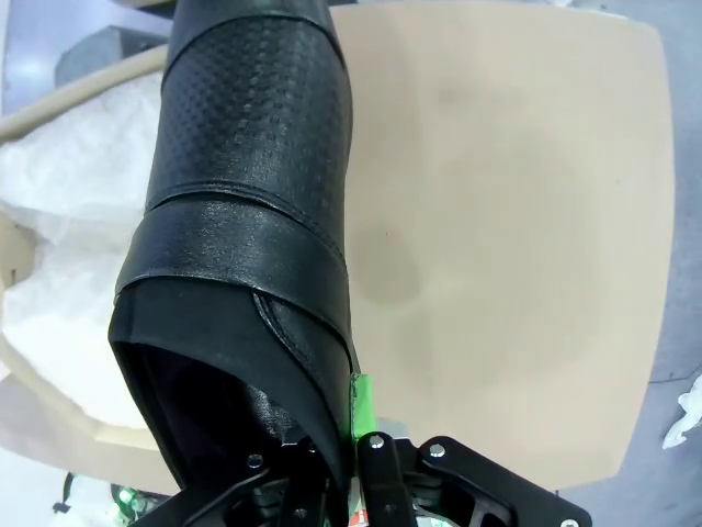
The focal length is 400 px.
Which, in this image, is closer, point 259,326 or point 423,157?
point 259,326

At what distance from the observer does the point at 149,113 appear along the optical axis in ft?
0.85

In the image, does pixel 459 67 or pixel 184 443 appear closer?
pixel 184 443

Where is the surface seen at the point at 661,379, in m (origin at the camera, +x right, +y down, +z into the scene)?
(1.352, 0.464, 1.314)

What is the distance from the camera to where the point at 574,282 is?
14.50 inches

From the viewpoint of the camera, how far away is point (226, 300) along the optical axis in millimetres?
82

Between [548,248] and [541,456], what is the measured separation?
271mm

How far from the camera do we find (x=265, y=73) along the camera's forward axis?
10.4 centimetres

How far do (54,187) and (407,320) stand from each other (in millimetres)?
359

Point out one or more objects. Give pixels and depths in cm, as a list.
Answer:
- shoe (247, 210): 9.2 cm

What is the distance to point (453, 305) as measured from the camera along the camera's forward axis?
0.39 metres

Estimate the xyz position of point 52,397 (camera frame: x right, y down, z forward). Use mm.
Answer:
(-358, 150, 365)

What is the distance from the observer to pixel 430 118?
33.9cm

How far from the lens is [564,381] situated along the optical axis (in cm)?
39.9

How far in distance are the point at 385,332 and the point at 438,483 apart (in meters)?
0.31

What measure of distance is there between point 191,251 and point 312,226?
0.104 ft

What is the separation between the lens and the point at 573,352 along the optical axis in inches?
15.32

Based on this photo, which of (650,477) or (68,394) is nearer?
(68,394)
